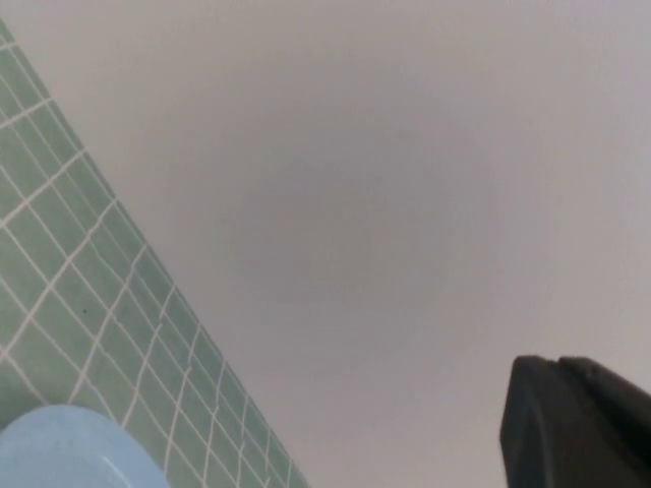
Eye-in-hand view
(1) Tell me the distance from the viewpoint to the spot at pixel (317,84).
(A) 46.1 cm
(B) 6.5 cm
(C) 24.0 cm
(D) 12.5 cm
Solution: (A) 46.1 cm
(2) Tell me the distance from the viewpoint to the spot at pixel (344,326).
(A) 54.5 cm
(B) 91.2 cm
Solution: (A) 54.5 cm
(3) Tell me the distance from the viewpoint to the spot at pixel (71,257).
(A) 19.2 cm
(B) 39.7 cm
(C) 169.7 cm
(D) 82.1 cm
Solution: (B) 39.7 cm
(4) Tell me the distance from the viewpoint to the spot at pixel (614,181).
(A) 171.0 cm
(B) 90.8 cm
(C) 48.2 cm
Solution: (C) 48.2 cm
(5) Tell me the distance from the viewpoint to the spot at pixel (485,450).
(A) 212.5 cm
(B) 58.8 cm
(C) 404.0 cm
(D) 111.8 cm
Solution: (B) 58.8 cm
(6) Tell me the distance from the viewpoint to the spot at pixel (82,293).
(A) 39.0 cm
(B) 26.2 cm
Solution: (A) 39.0 cm
